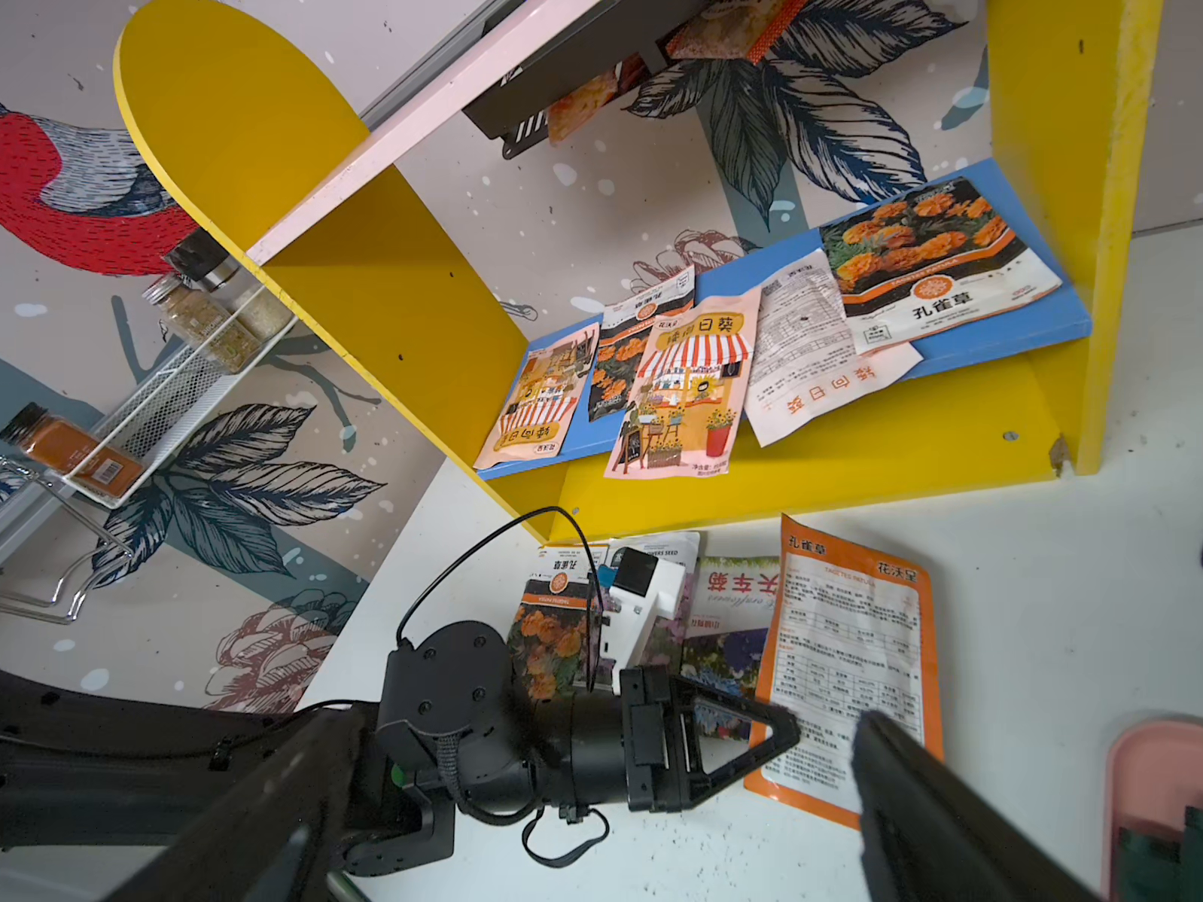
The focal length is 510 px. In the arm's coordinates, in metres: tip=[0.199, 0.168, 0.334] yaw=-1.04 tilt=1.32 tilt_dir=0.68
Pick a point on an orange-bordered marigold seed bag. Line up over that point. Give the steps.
Orange-bordered marigold seed bag: at (848, 649)
Where the gripper would land: below the picture
Offset right in the picture ≈ 0.037 m
Offset up in the picture ≈ 0.140 m
Picture right, in the arm's axes = (cos(yaw), sin(yaw)) = (cos(-1.04), sin(-1.04)) = (0.506, -0.862)
Picture up, in the arm's axes = (-sin(yaw), cos(yaw)) = (0.862, 0.506)
Move = offset right × picture right + offset up × picture up = 0.037 × (0.506, -0.862) + 0.140 × (0.862, 0.506) = (0.139, 0.039) m
New position = tip + move = (0.199, 0.168) + (0.139, 0.039) = (0.338, 0.207) m
Length of the move = √(0.139² + 0.039²) = 0.144 m
Lined up already (within 0.02 m)? 0.144 ≥ 0.02, so no
